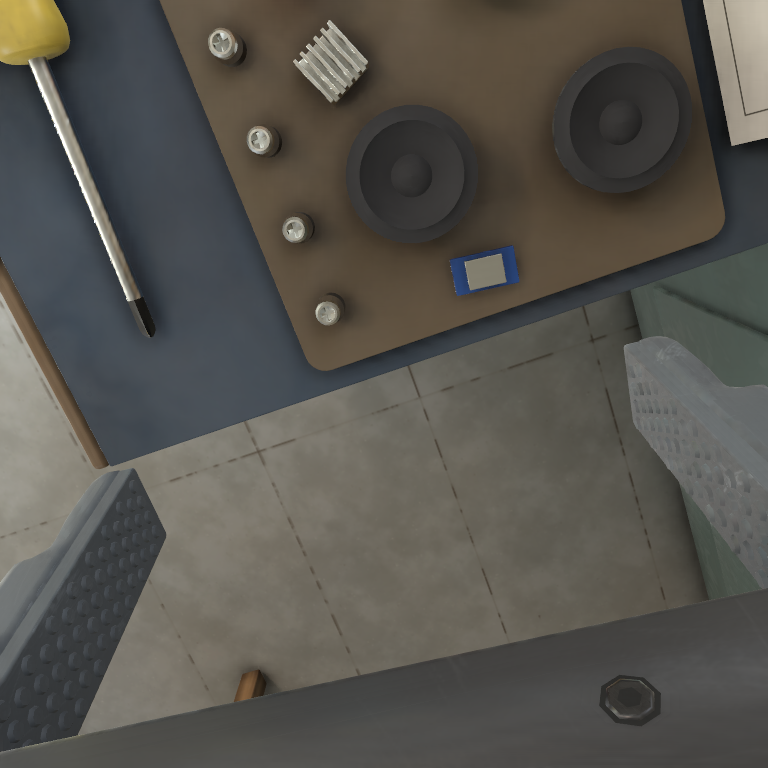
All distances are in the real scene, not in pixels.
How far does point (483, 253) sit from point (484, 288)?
0.013m

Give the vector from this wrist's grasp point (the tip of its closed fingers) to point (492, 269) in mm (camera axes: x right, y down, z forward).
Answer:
(41, -56, 98)

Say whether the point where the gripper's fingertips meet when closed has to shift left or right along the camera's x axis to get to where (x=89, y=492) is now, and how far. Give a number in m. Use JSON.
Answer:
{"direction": "left", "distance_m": 0.063}

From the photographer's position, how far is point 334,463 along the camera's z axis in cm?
122.5

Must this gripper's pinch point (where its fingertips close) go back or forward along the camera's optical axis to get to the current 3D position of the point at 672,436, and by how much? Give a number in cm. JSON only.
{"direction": "back", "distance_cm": 2.7}

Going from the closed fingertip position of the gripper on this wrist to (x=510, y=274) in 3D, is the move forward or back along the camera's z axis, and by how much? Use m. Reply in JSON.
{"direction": "forward", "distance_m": 0.100}

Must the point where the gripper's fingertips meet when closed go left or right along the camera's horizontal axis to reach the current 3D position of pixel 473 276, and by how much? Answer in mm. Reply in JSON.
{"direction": "right", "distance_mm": 34}

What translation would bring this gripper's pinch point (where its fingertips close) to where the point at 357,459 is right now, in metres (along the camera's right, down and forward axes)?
(-0.048, 0.124, 1.070)

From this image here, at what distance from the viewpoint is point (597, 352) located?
45.32 inches

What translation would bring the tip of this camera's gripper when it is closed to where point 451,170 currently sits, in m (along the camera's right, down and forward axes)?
(0.023, -0.085, 0.073)

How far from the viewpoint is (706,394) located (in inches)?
4.54

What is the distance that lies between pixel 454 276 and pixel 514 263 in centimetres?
2.3

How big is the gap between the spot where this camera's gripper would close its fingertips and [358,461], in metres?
1.079

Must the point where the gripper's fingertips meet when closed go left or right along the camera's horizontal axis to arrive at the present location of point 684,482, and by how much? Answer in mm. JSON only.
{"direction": "right", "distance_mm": 55}

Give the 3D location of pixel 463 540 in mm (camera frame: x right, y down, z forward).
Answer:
(150, 295, 1267)

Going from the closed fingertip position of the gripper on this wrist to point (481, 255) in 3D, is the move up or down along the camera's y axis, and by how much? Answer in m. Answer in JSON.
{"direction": "up", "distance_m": 0.062}

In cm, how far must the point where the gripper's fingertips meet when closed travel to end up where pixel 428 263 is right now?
11.9

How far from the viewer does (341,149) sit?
0.243 meters

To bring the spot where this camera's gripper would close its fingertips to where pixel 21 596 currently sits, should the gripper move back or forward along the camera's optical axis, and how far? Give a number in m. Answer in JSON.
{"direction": "back", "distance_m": 0.038}

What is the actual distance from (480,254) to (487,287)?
13 mm
